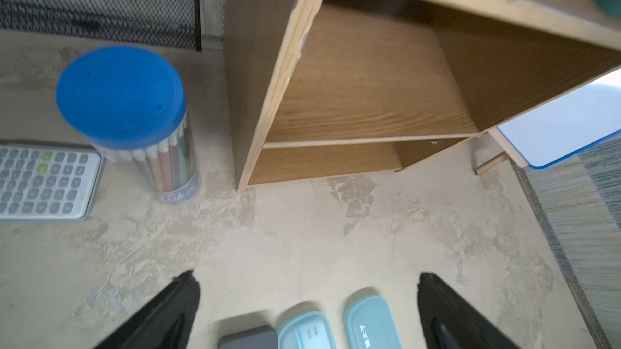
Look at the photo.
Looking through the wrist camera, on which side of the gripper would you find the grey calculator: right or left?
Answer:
Left
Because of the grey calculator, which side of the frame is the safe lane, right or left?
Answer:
Right
